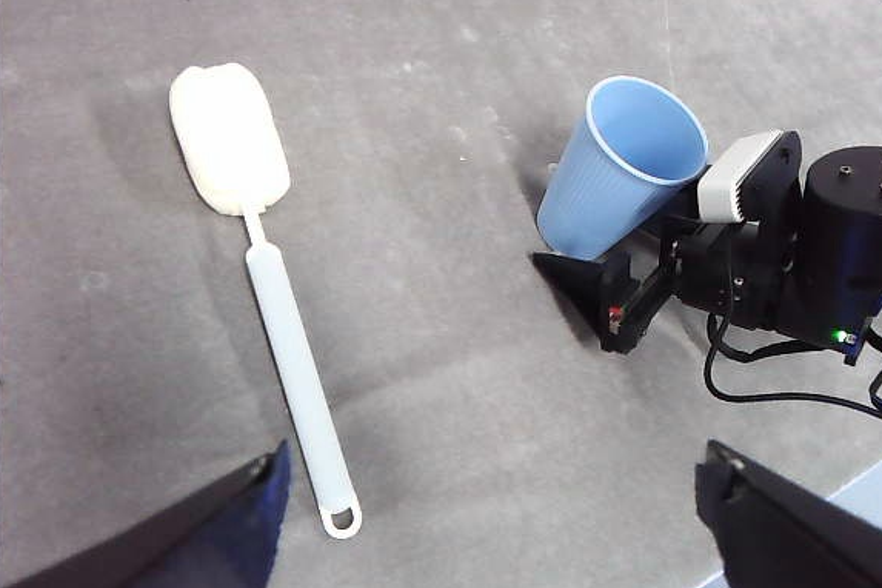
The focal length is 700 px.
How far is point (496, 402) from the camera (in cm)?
41.7
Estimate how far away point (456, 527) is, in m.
0.37
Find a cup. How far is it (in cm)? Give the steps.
Position in the image: (616, 163)
Edge pixels: (564, 149), (670, 199)
Span in pixels = sqrt((670 - 564)^2 + (199 - 149)^2) = 117 px
Physical span: about 7.1 cm
Depth = focal length * physical span / span in pixels = 700 * 7.1 / 117 = 42.5 cm
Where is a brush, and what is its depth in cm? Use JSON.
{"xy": [287, 356], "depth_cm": 36.8}
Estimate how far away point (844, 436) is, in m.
0.51
